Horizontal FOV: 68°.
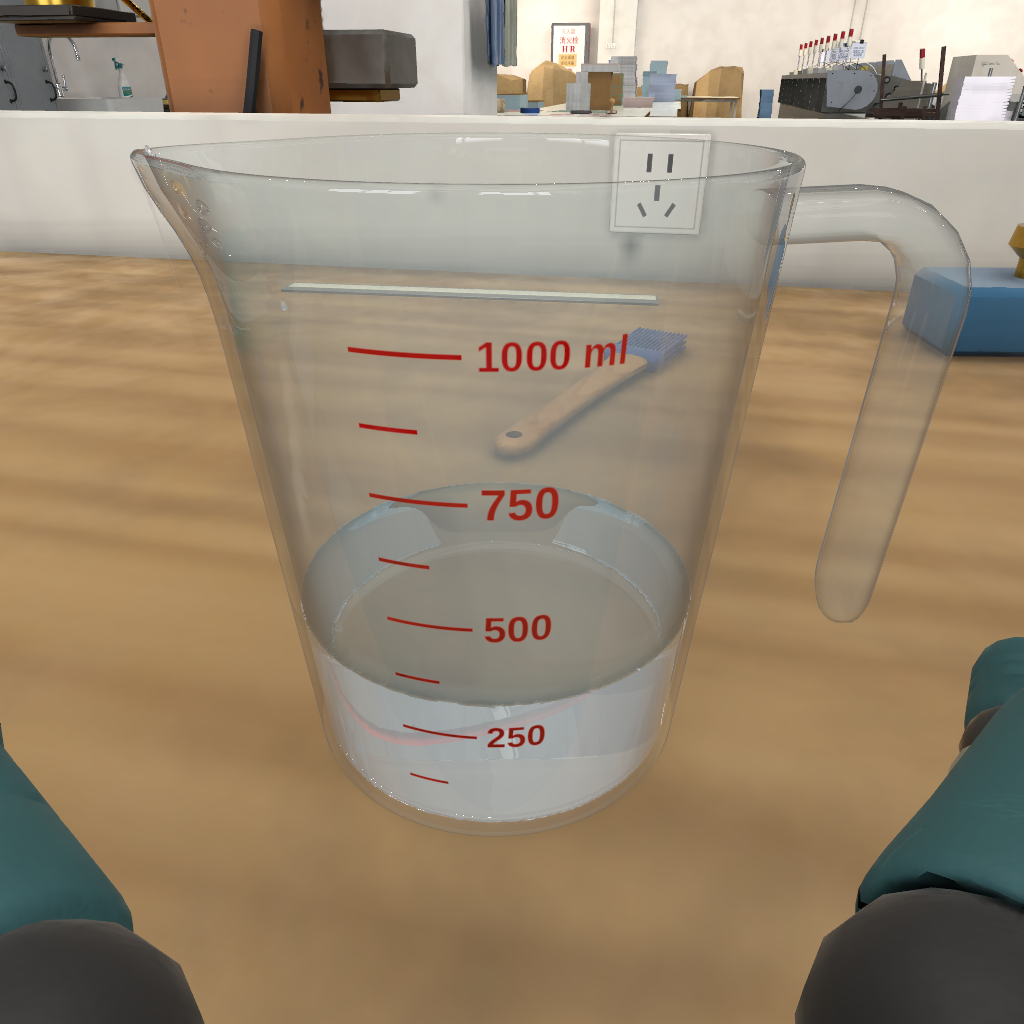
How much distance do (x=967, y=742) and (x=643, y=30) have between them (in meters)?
16.50

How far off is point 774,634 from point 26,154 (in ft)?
2.80

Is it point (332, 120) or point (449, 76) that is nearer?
point (332, 120)

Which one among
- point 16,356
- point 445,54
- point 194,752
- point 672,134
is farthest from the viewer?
point 445,54

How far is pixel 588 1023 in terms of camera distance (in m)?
0.15

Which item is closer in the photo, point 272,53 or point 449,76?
point 272,53

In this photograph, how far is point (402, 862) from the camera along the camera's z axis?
6.92 inches

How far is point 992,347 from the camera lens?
49.3 centimetres

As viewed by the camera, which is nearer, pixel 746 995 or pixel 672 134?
pixel 746 995

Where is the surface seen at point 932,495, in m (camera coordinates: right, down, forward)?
(0.185, -0.007, 0.333)

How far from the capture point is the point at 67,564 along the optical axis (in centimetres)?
28.3

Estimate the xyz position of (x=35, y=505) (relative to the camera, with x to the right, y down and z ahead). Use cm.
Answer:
(-20.3, -0.3, 32.3)

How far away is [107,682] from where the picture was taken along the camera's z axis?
8.98 inches

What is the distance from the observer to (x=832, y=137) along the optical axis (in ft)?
2.02

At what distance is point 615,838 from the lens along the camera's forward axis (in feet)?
0.59

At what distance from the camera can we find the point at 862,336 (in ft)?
1.77

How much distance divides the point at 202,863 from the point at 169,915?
0.042ft

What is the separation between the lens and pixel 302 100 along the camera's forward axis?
80.1 cm

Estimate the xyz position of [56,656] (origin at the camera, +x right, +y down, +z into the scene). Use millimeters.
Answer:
(-143, 45, 238)

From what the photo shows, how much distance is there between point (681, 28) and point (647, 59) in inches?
29.26

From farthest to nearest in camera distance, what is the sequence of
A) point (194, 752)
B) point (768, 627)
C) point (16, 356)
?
point (16, 356) > point (768, 627) > point (194, 752)

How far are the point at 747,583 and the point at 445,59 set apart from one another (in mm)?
3368

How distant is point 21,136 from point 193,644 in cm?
74.9
